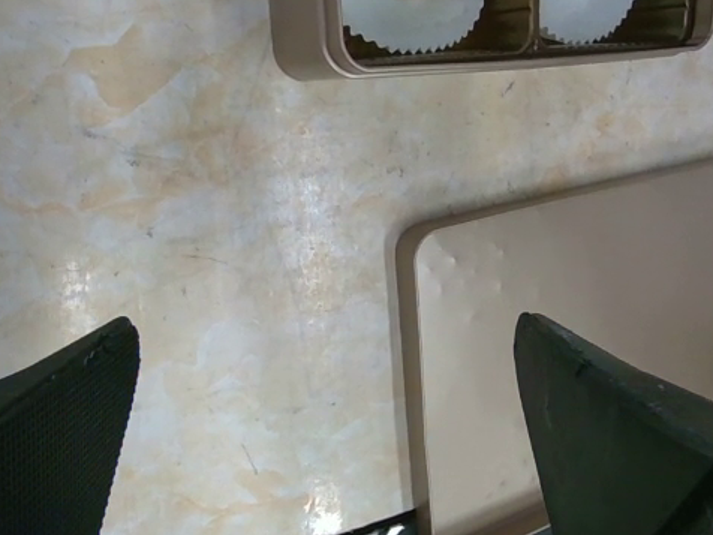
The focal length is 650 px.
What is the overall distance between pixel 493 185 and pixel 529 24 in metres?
0.09

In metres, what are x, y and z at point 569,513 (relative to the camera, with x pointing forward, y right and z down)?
(0.118, 0.038, 0.044)

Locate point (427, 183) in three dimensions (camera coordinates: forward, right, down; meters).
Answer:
(0.325, 0.035, -0.042)

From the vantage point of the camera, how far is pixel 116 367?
13.0 centimetres

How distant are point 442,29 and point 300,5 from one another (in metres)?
0.07

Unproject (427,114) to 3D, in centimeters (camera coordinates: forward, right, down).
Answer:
(31.6, 3.4, -7.5)

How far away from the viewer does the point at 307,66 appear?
252mm

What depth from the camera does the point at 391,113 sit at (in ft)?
1.00

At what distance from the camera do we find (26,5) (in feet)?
0.74

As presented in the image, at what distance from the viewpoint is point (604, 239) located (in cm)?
39.0

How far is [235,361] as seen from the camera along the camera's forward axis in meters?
0.30

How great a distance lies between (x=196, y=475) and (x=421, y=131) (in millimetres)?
197

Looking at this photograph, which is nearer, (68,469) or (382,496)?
(68,469)

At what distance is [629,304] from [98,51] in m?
0.34

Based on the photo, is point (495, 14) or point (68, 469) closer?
point (68, 469)

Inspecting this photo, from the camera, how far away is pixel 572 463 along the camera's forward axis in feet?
0.38

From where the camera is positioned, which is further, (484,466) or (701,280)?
(701,280)

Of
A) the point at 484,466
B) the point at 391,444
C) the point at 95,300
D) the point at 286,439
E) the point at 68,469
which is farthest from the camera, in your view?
the point at 484,466

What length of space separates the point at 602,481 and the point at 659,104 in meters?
0.34

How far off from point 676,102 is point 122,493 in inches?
14.73

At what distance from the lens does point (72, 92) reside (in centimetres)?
24.0

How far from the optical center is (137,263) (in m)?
0.27

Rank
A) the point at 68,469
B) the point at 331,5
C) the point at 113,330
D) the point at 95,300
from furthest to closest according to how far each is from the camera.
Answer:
1. the point at 95,300
2. the point at 331,5
3. the point at 113,330
4. the point at 68,469
